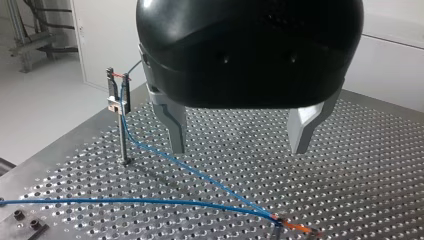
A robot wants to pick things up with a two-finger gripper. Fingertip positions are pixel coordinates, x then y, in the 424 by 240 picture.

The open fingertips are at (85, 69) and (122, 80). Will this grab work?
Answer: No

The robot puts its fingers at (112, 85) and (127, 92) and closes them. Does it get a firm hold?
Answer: No

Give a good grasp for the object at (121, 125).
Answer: [[98, 82], [140, 97]]

